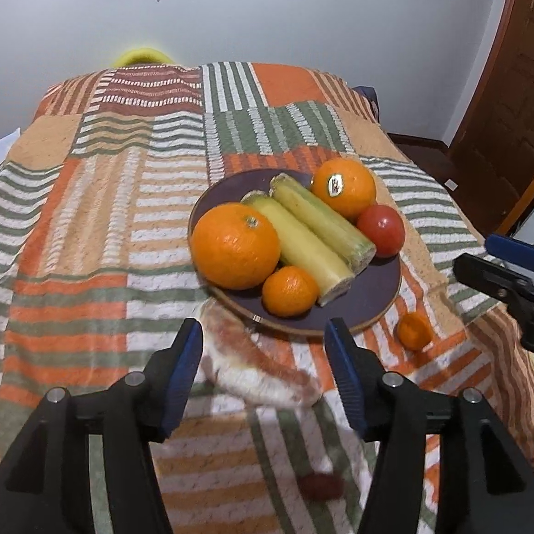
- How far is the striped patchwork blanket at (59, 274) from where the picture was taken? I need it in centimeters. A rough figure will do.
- approx. 19 centimeters
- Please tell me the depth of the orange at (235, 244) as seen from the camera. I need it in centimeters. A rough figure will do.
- approx. 18 centimeters
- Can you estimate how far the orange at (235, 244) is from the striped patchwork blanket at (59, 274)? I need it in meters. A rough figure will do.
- approx. 0.15 meters
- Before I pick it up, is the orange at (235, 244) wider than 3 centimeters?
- yes
